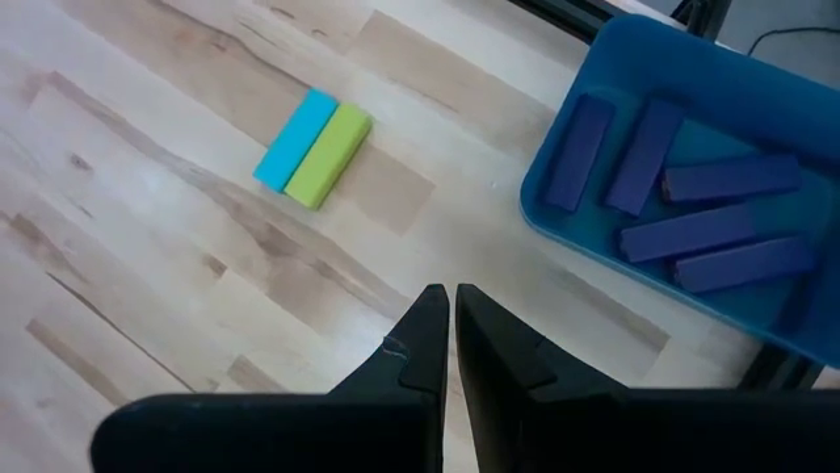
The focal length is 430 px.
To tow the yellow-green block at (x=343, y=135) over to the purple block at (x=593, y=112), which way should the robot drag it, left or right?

Right

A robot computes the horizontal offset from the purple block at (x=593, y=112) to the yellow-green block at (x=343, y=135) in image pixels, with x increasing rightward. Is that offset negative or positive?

Negative

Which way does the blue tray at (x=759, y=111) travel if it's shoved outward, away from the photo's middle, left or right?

Right

